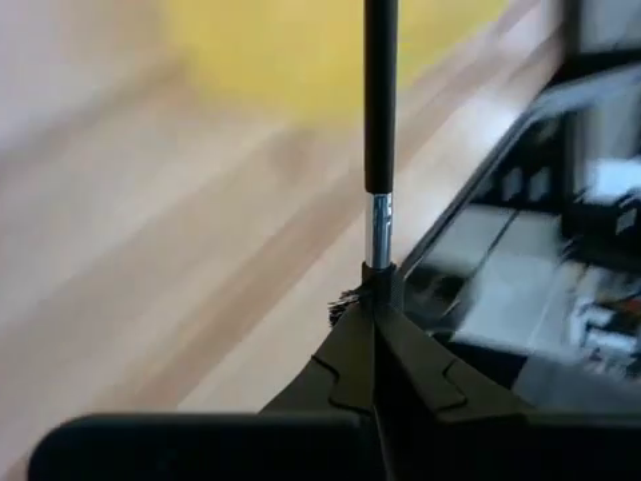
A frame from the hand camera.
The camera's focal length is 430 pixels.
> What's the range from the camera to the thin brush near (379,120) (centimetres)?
9.0 cm.
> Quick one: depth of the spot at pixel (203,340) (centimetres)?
19.6 cm.
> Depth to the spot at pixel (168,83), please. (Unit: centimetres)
16.4 cm.
